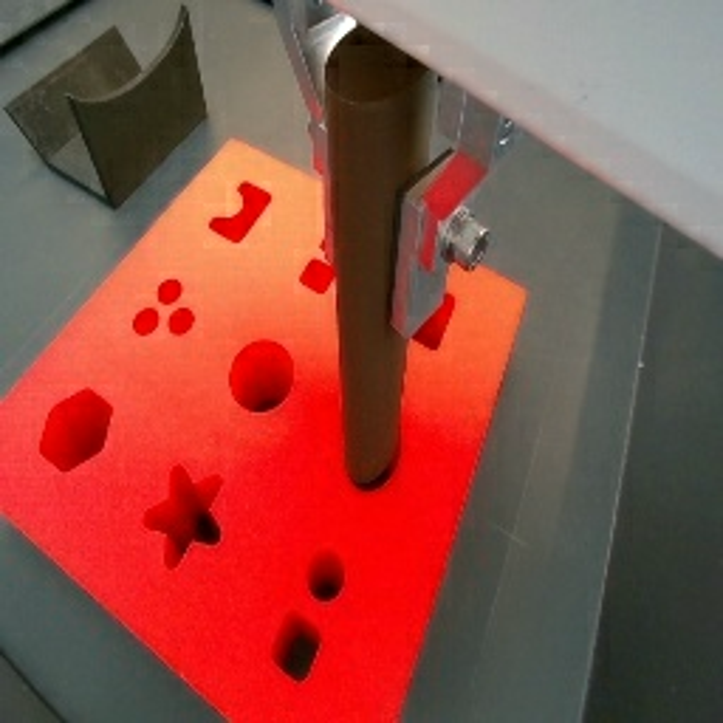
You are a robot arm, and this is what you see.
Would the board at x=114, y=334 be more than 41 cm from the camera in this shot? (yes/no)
no

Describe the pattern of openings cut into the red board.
The board has cutouts in various shapes, including a star, a hexagon, circles and a cluster of three small dots.

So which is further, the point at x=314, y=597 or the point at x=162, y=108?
the point at x=162, y=108

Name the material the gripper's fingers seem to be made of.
Silvery metal

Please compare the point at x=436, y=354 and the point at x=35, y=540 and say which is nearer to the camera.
the point at x=35, y=540

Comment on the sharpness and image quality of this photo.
The photo is somewhat soft and low in resolution, with strongly saturated red.

